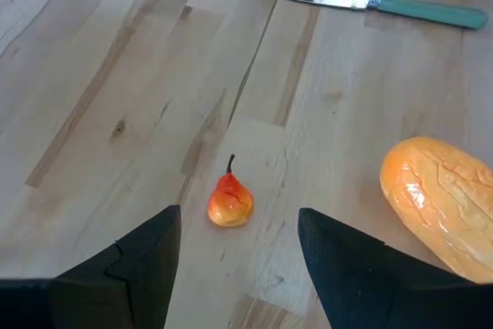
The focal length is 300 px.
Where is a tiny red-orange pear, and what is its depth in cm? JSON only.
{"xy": [230, 206], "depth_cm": 18.6}
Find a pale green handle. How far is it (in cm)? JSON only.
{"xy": [463, 16], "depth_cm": 27.2}
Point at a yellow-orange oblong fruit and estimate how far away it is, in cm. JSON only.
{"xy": [441, 186], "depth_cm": 16.0}
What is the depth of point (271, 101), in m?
0.247
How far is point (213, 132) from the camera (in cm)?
23.7
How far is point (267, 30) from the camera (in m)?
0.282
